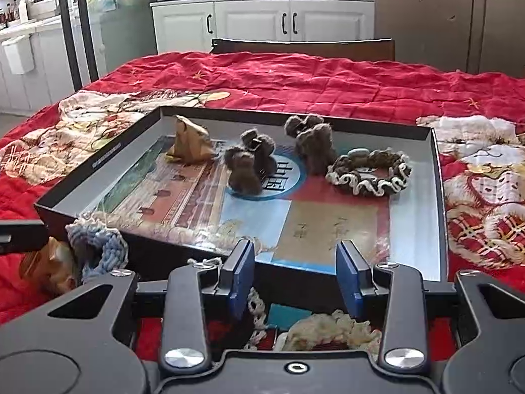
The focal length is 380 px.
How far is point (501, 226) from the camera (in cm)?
27.9
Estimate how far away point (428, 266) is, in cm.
23.2
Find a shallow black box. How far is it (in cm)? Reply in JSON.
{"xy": [437, 193], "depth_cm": 28.2}
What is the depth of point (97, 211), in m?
0.308
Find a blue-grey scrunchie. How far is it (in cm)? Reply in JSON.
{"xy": [97, 239], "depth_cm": 22.6}
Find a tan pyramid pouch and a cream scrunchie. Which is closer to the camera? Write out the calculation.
Tan pyramid pouch: at (190, 143), depth ~ 36.6 cm
Cream scrunchie: at (334, 332), depth ~ 19.4 cm
Depths: 19.4 < 36.6
Closer to the camera: cream scrunchie
